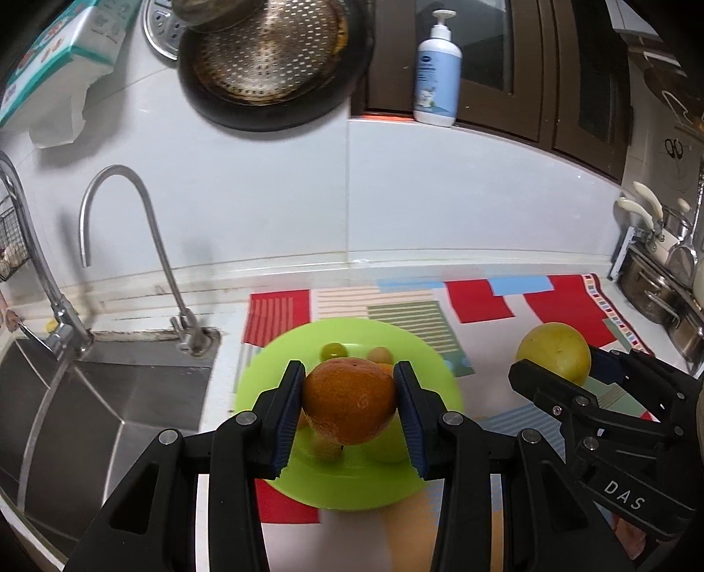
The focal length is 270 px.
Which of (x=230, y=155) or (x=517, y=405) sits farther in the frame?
(x=230, y=155)

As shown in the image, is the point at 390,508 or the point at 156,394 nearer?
the point at 390,508

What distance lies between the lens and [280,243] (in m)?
0.37

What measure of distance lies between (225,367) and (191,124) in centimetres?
30.9

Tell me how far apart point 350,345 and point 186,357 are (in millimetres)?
229

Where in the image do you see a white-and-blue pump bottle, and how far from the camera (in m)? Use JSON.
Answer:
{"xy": [438, 75], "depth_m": 0.249}

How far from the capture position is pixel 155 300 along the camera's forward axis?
1.214 feet

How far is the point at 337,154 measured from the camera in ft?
1.00

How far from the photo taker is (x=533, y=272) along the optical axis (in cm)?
43.6

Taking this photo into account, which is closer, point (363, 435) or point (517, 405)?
point (363, 435)

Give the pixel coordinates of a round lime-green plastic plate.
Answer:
(264, 387)

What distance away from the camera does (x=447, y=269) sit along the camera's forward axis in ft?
1.35

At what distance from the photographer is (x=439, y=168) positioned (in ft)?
1.07

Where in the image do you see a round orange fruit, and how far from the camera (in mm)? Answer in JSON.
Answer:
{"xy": [349, 403], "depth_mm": 99}

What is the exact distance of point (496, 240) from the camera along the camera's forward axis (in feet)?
1.34

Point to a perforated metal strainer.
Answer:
(269,57)

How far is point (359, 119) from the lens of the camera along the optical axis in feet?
0.92

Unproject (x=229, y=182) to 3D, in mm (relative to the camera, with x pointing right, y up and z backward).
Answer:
(-154, 150, -304)

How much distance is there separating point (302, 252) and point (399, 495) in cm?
32.6

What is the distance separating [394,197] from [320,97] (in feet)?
0.55

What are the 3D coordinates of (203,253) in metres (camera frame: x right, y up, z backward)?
(-0.216, 0.067, -0.358)

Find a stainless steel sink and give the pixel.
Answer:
(110,396)
